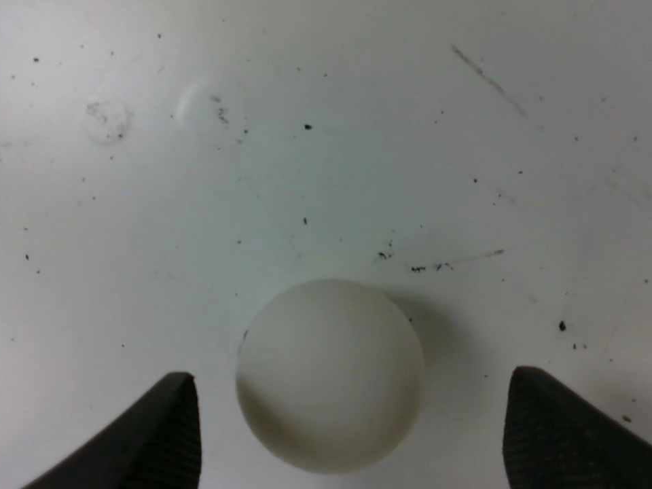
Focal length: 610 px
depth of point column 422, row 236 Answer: ~14.8 cm
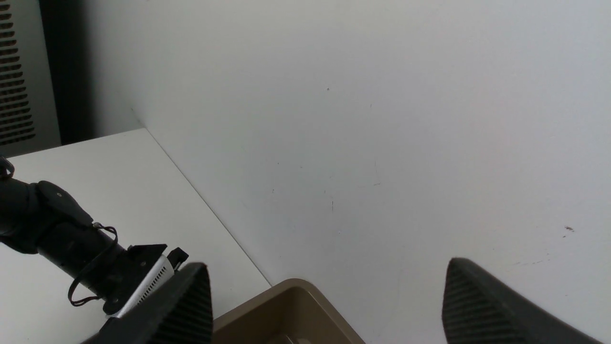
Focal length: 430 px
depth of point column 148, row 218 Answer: ~73.9 cm
